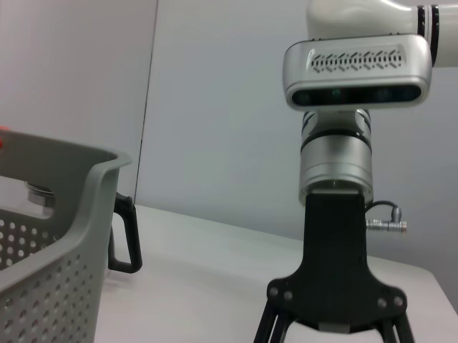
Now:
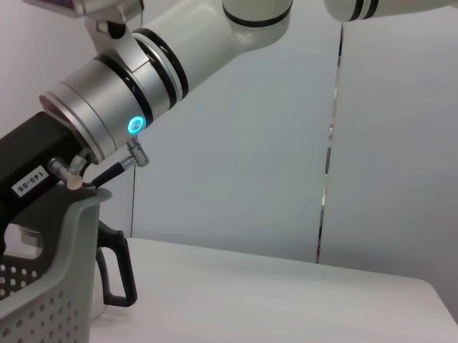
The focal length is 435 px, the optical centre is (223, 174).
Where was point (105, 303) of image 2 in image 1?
[109, 268]
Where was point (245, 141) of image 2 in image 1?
[257, 115]
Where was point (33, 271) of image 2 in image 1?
[45, 233]
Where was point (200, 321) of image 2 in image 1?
[204, 292]
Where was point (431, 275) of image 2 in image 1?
[432, 263]
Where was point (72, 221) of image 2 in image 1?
[95, 182]
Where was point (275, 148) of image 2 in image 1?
[287, 125]
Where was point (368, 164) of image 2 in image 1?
[380, 148]
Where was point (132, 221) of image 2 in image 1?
[136, 189]
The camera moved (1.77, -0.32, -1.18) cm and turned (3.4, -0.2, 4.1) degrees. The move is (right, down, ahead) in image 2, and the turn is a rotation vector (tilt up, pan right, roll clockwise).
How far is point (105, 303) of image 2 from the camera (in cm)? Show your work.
Match in image 1: (109, 268)
Lens distortion: small
Without the rotation = (109, 268) rotated by (-3.4, 0.2, -4.1) degrees = (117, 303)
Shift in x = 117 − 105 = 12 px
Pixels from centre = 117 − 223 = -106 px
Depth = (focal length × move right − pixels from centre × move ahead) / shift = (435 × 1.77 − (-106) × (-1.18)) / 12 = (769.95 − 125.08) / 12 = 644.87 / 12 = 53.7 cm
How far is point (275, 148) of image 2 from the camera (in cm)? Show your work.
Match in image 1: (287, 125)
Lens distortion: small
Without the rotation = (287, 125) rotated by (-3.4, 0.2, -4.1) degrees = (285, 146)
Shift in x = 285 − 275 = 10 px
Pixels from centre = 285 − 223 = 62 px
Depth = (focal length × move right − pixels from centre × move ahead) / shift = (435 × 1.77 − 62 × (-1.18)) / 10 = (769.95 − (-73.16)) / 10 = 843.11 / 10 = 84.3 cm
